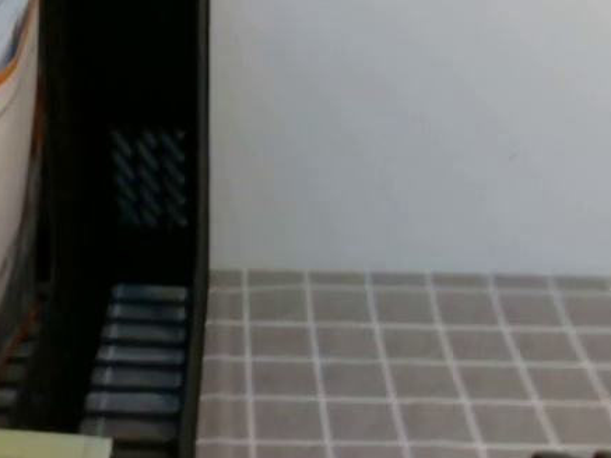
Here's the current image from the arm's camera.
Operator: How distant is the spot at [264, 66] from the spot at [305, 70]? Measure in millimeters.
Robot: 26
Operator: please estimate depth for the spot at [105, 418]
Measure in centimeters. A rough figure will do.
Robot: 51
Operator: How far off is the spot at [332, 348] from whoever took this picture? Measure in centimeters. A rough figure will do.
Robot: 58
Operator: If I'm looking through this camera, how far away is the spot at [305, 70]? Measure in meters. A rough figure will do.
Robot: 0.55
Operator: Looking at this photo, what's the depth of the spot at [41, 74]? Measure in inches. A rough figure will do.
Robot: 17
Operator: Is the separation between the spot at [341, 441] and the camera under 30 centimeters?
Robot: No.
